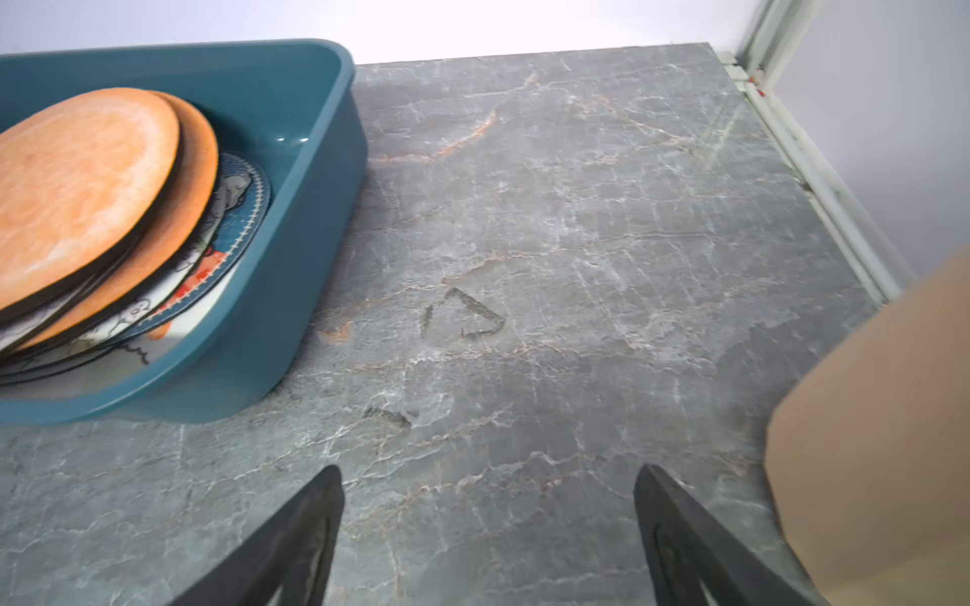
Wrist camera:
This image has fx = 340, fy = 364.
am i left of the orange coaster seen at x=89, y=156 Answer: No
Robot, how far up or down in your own frame do you need to shift to line up with the orange coaster seen at x=89, y=156 in centimetres? Answer: 6.5cm up
How far away along the pointing direction is the orange coaster seen at x=89, y=156 from the gripper fingertips in centimetres? Answer: 17.2cm
